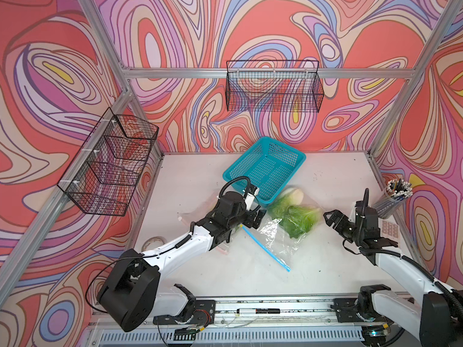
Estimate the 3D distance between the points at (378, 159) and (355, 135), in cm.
19.4
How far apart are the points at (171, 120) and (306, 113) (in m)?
0.667
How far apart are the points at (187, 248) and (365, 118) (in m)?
1.016
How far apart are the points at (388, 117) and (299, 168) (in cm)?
50.9
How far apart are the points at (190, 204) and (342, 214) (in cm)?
65.1
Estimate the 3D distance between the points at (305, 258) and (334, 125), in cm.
66.9
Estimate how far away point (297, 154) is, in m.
1.097
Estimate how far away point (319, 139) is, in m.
1.198
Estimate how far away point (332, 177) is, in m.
1.119
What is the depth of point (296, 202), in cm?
93.9
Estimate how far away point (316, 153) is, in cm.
123.2
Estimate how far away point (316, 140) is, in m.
1.217
